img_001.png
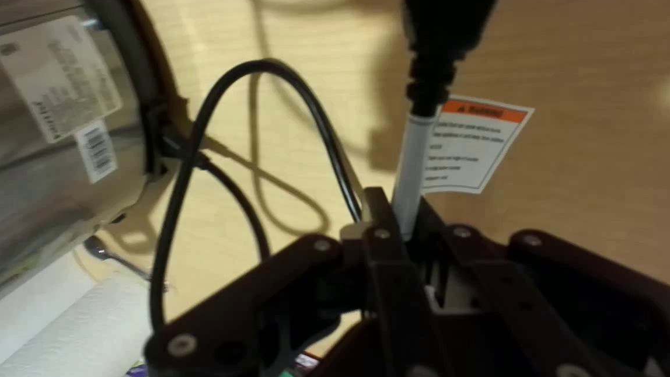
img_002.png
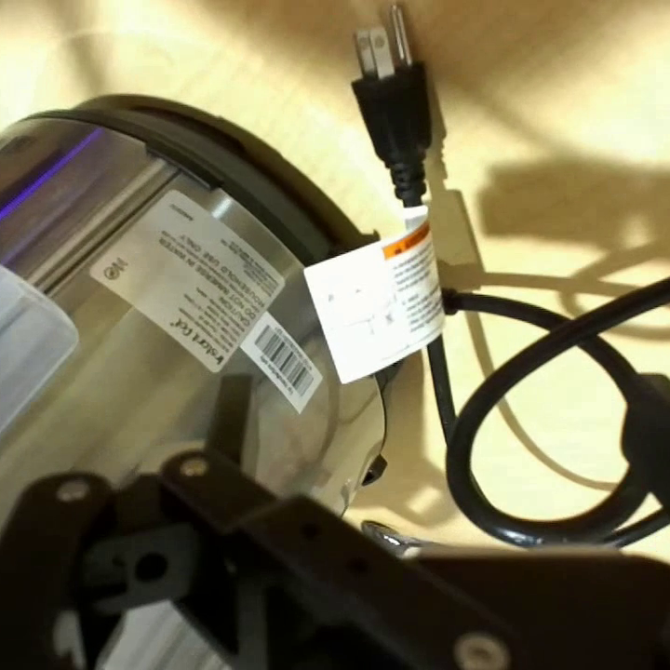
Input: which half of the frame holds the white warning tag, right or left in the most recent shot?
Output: Left.
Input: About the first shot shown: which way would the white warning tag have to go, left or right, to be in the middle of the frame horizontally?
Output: Right.
